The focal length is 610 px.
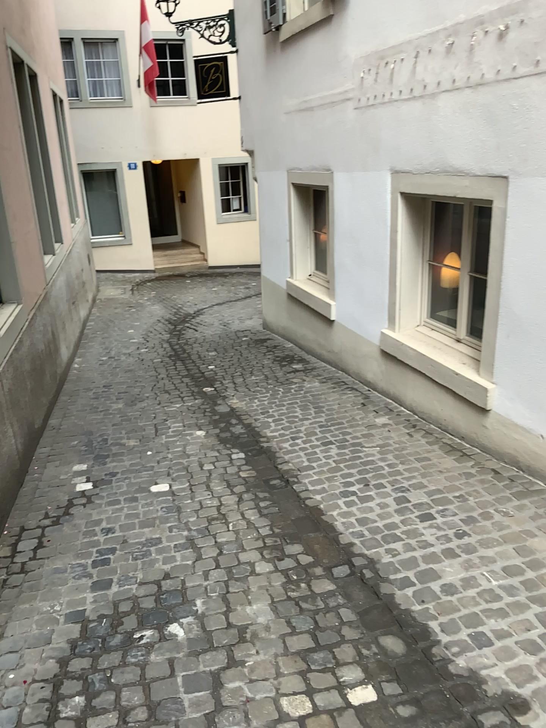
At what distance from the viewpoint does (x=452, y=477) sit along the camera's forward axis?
3387 millimetres

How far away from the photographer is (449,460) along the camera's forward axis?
11.8 feet

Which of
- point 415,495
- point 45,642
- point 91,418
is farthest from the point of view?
point 91,418

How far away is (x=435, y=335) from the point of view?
14.5 ft

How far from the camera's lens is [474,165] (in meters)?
3.47

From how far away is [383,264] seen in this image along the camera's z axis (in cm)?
472

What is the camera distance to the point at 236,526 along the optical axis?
3.08 meters

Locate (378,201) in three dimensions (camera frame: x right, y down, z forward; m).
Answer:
(0.82, -1.18, 4.67)

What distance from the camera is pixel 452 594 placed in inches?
95.0

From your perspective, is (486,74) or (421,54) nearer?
(486,74)

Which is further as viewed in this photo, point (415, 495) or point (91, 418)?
point (91, 418)

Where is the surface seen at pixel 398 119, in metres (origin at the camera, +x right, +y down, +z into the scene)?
(0.88, -1.65, 4.25)

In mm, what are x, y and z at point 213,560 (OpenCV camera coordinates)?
(-267, 932, 2775)

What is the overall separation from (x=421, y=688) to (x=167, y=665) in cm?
86

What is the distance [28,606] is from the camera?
2508 mm

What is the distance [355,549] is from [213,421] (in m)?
2.03

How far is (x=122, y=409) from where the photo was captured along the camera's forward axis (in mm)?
4914

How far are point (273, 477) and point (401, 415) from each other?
50.7 inches

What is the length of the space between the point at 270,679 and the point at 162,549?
1018 mm

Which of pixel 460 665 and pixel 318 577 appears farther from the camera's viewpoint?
pixel 318 577

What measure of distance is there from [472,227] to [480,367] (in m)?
0.90

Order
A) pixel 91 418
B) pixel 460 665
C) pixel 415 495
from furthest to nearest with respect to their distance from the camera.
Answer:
pixel 91 418 → pixel 415 495 → pixel 460 665

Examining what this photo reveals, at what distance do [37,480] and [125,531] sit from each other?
968 millimetres
